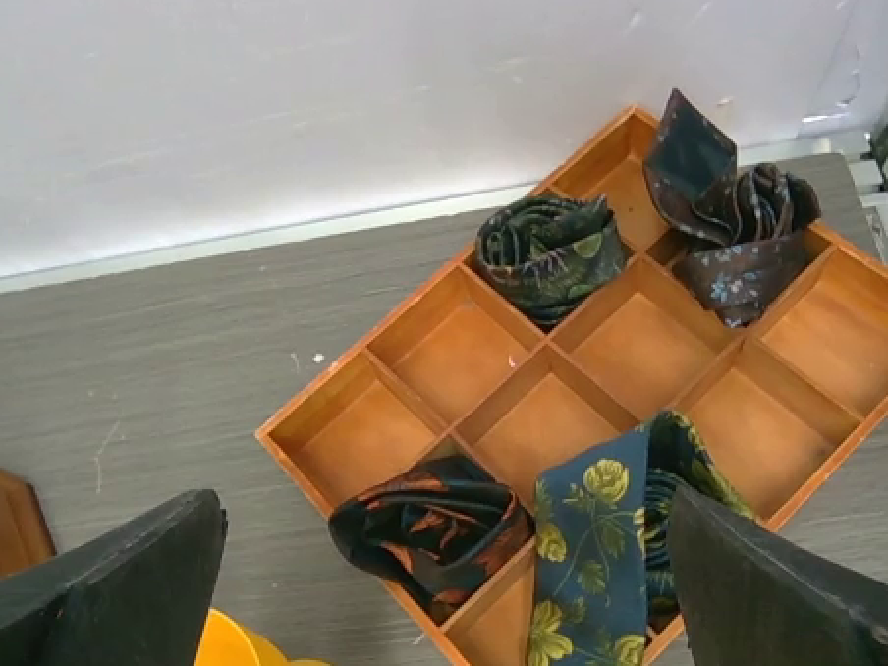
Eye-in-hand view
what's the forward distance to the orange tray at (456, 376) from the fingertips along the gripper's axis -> 0.277 m.
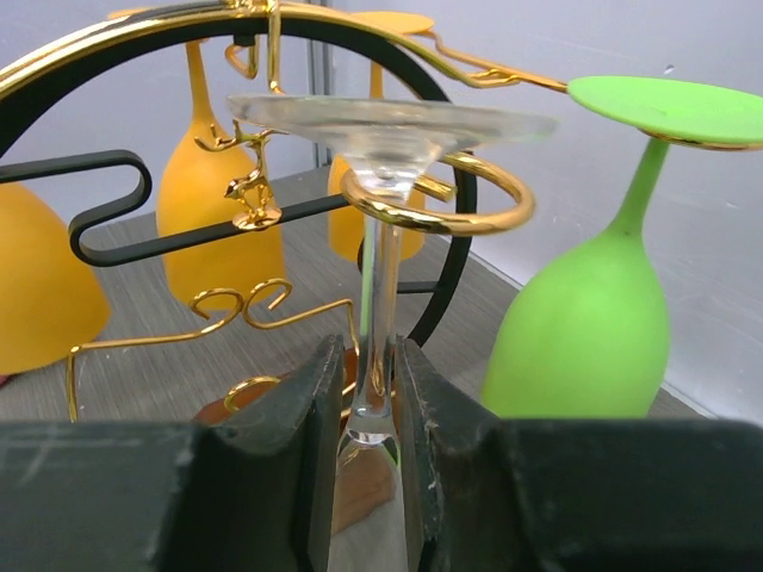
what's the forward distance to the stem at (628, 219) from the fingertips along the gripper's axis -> 0.062 m.
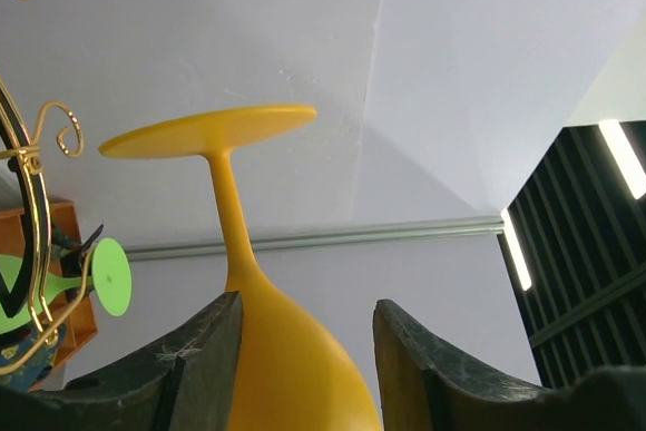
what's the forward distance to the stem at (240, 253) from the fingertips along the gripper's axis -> 0.019 m.
